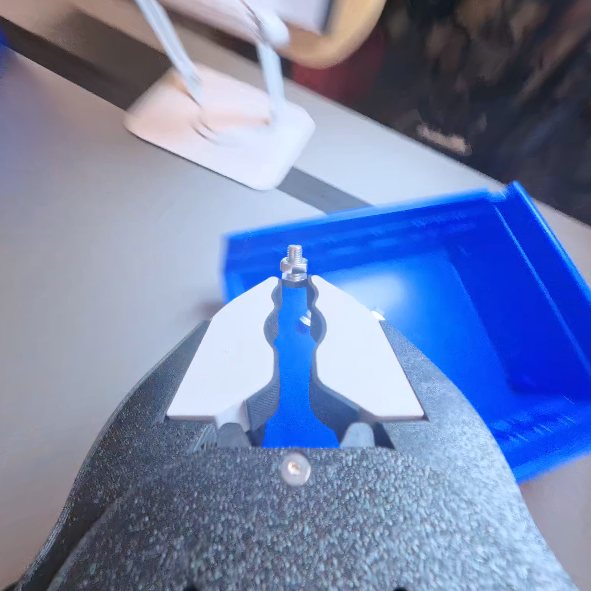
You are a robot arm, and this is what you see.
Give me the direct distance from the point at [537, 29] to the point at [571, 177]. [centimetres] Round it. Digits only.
78
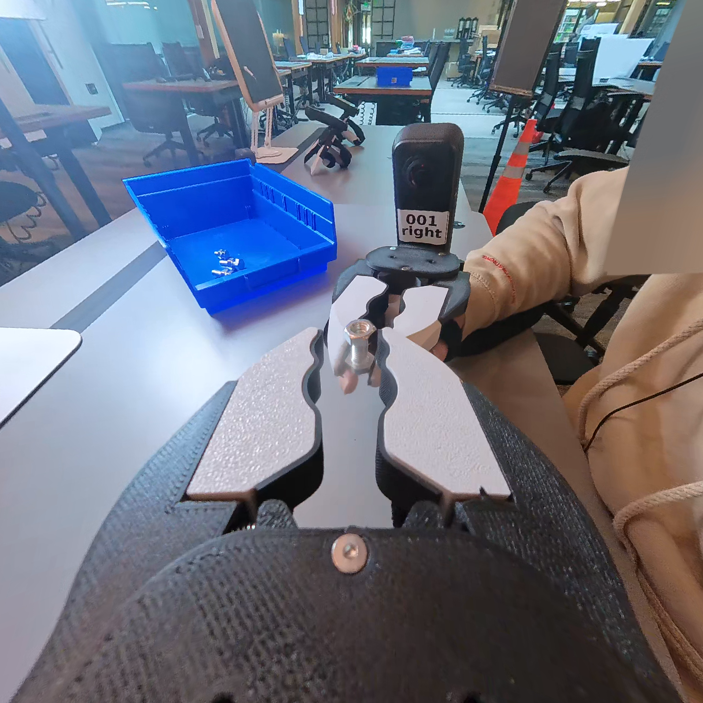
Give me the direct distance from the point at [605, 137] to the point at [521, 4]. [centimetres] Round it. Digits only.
210
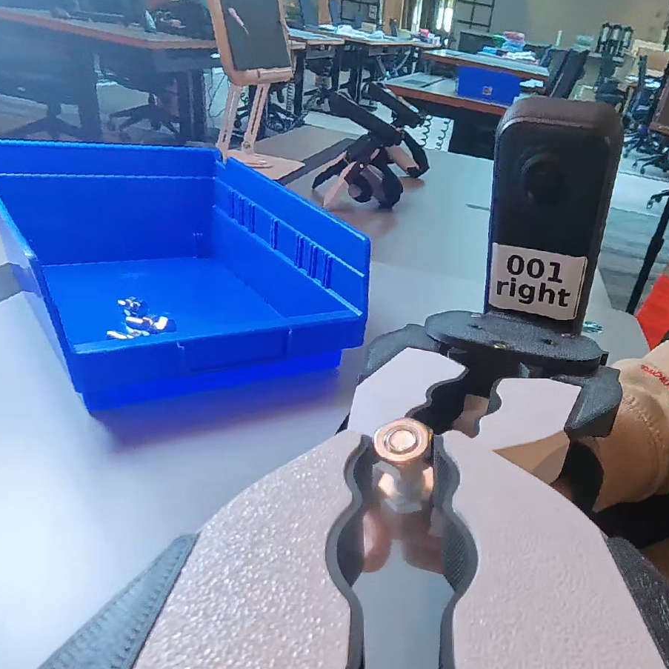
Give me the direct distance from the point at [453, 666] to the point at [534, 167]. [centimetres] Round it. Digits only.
21
